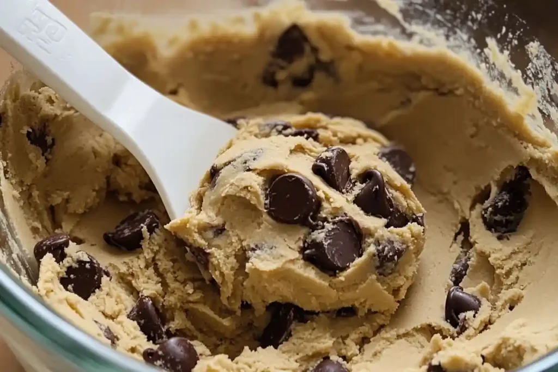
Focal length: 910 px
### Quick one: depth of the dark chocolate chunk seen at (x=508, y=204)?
0.219 metres

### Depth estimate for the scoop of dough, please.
0.205 metres

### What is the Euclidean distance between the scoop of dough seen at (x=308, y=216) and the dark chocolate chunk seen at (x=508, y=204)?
0.051 metres

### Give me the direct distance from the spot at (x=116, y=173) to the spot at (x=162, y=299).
0.036 metres

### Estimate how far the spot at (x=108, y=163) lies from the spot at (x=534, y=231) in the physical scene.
0.104 metres

